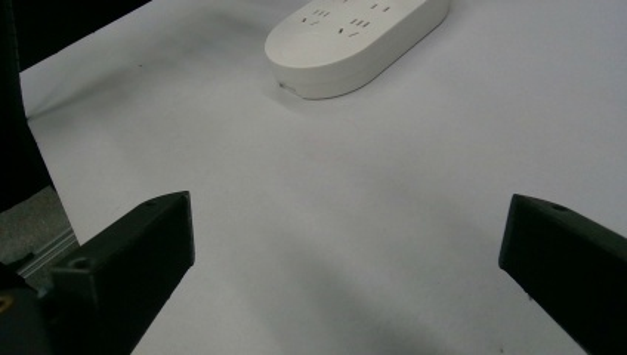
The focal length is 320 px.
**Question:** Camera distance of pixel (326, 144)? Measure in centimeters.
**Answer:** 22.3

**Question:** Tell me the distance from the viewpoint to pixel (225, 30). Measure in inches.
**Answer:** 14.8

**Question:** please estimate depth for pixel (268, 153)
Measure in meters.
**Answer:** 0.232

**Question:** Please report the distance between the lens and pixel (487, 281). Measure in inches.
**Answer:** 5.7

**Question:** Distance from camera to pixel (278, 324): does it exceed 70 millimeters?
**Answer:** Yes.

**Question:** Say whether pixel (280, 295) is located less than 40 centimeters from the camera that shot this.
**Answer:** Yes.

